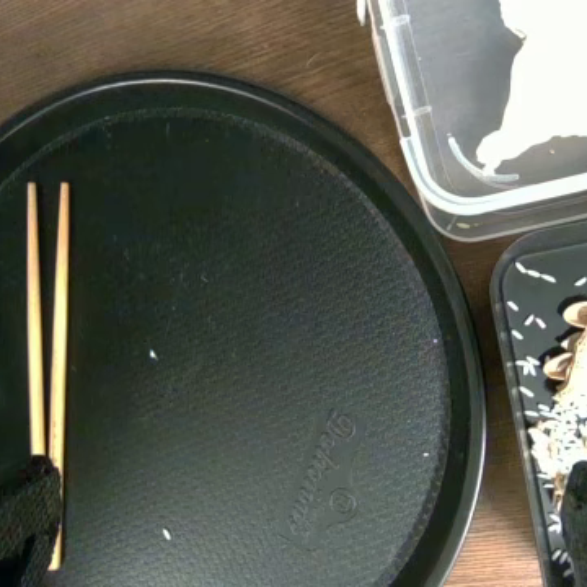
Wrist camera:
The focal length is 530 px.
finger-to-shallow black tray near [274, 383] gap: 19.9 cm.
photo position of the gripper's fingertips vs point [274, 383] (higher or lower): Lower.
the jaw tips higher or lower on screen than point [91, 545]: Higher.
